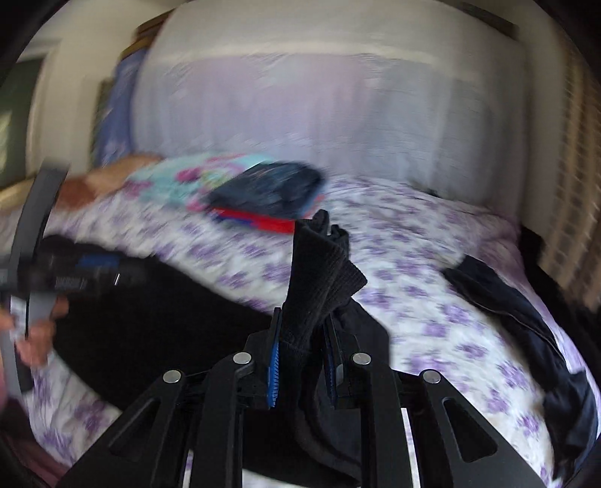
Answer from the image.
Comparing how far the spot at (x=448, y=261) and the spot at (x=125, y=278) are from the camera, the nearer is the spot at (x=125, y=278).
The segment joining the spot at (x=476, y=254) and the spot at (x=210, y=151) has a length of 110.6 cm.
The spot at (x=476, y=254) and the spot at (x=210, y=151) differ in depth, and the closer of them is the spot at (x=476, y=254).
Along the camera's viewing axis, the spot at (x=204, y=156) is 77.9 cm out.
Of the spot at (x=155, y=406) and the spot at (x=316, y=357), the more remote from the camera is the spot at (x=316, y=357).
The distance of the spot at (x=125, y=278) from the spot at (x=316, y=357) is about 28.6 cm.
